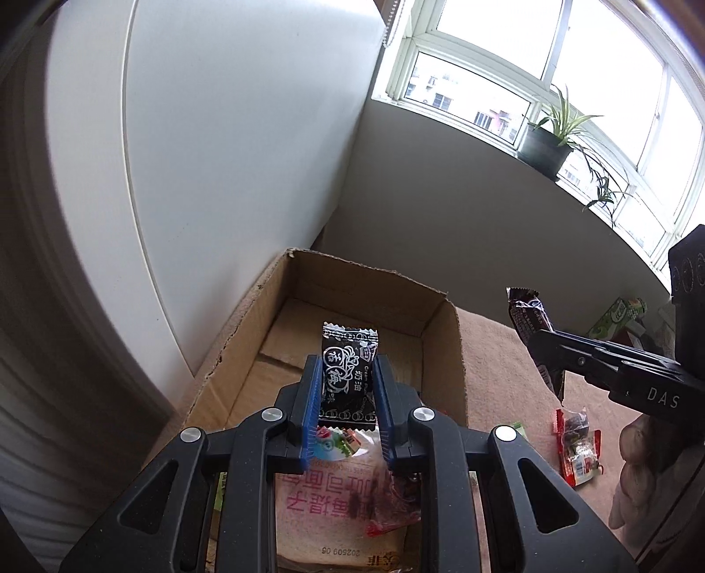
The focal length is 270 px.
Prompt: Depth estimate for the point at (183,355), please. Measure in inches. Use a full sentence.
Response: From the viewpoint of this photo, the point at (183,355) is 7.1 in away.

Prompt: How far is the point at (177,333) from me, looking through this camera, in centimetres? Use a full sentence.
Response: The distance from the camera to the point at (177,333) is 17.2 cm.

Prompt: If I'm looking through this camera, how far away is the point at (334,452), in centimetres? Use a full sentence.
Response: The point at (334,452) appears at a camera distance of 13.4 cm.

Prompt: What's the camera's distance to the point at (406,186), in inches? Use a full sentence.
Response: Measured from the camera, the point at (406,186) is 25.9 in away.

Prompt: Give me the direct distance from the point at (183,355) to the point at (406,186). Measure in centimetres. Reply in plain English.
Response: Straight-line distance, the point at (183,355) to the point at (406,186): 64.3 cm.

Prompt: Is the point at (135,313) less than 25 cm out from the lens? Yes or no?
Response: yes

